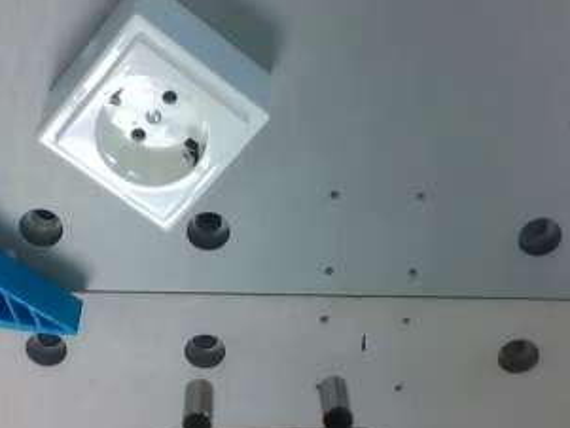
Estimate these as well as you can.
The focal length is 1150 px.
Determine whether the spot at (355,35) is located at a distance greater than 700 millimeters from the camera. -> No.
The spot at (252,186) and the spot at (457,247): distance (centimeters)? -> 9 centimeters.
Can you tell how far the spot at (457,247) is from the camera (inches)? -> 19 inches.
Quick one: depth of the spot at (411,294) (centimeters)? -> 50 centimeters.
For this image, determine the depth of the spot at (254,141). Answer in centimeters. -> 46 centimeters.
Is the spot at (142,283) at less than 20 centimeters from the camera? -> No.
